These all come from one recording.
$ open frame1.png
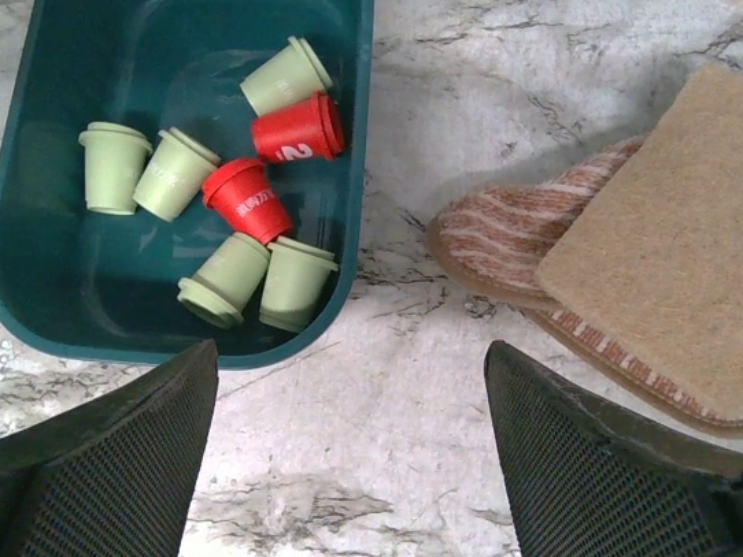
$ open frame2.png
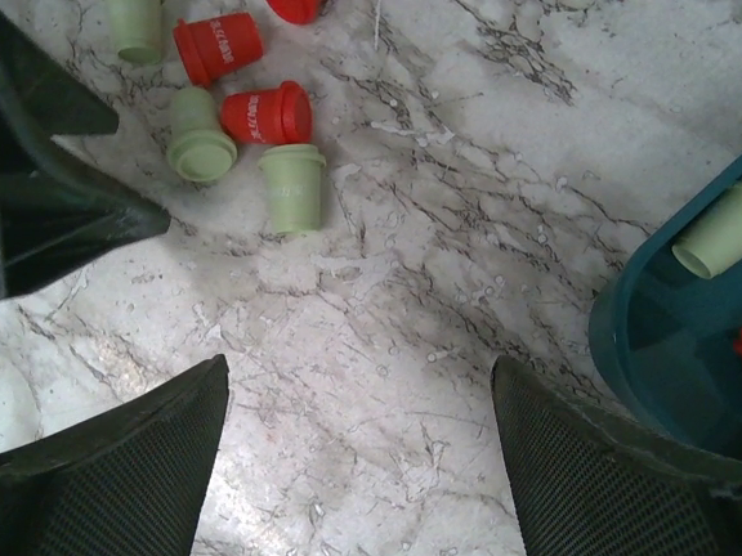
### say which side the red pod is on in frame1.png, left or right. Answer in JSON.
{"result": "left"}

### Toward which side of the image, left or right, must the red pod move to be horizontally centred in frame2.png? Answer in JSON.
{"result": "right"}

